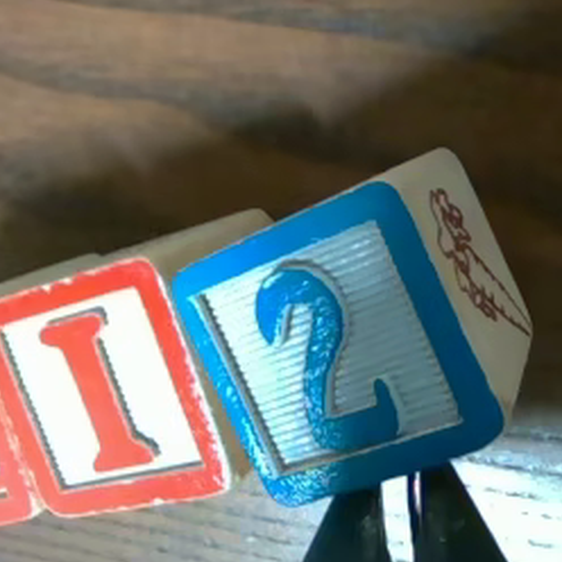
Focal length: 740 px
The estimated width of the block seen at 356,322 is 3.7cm.
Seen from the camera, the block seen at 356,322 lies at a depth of 7.6cm.
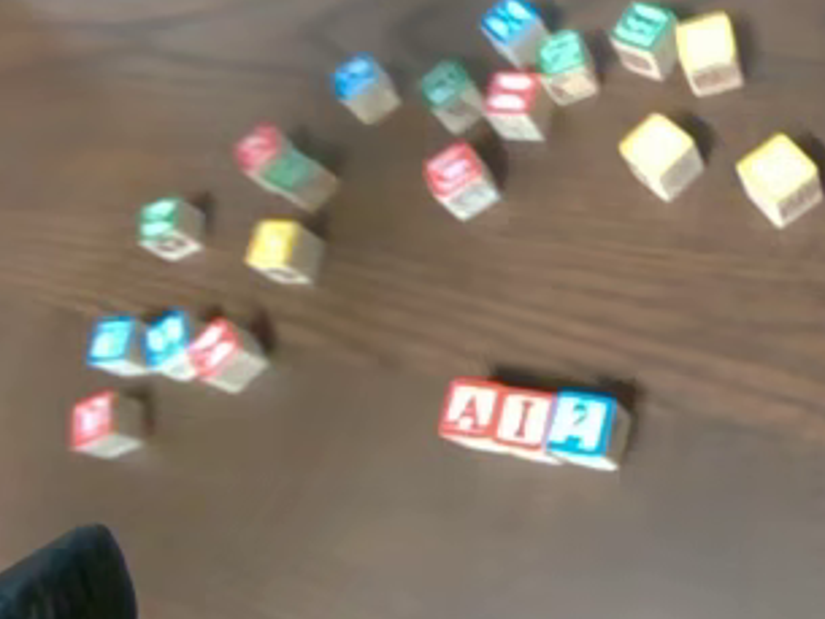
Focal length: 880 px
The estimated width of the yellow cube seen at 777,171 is 3.3cm.
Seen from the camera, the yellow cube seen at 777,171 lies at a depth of 44.4cm.
